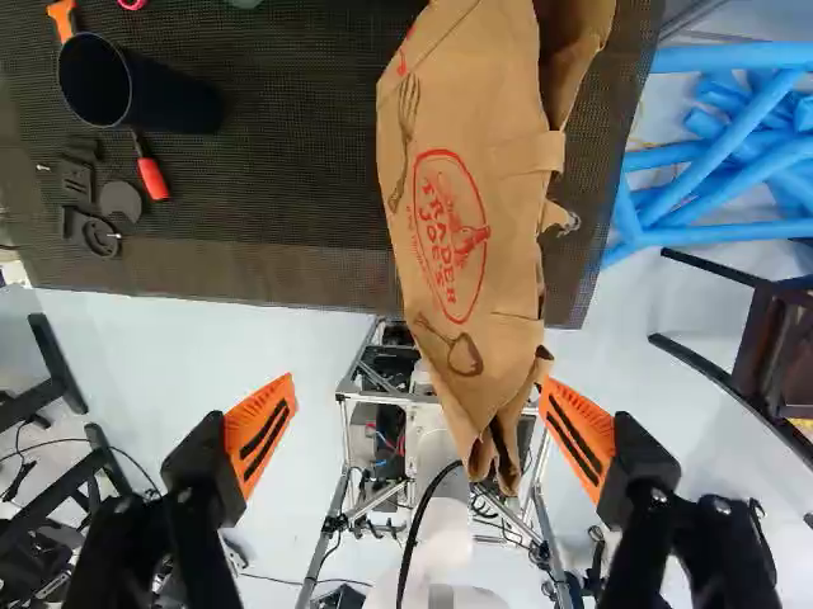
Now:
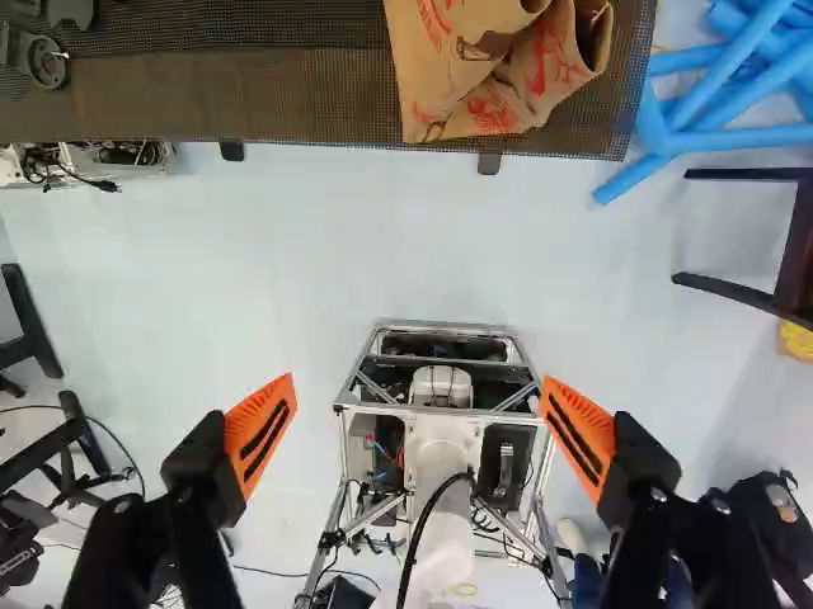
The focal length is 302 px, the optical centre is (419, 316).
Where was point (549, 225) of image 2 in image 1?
hidden
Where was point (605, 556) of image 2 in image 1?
[588, 570]
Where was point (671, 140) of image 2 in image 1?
[644, 234]
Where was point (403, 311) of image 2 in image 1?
hidden
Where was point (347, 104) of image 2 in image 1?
[358, 284]
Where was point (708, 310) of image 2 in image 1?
[681, 365]
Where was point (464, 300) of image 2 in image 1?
hidden
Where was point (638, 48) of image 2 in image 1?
[592, 254]
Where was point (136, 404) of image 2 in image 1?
[156, 435]
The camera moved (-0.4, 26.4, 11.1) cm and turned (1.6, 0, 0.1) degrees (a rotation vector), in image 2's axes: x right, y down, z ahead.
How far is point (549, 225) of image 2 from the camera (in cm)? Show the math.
In image 1: hidden, so can't triangulate
Depth ≈ 107.2 cm
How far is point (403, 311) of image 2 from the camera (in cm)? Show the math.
In image 1: hidden, so can't triangulate
Depth ≈ 124.4 cm
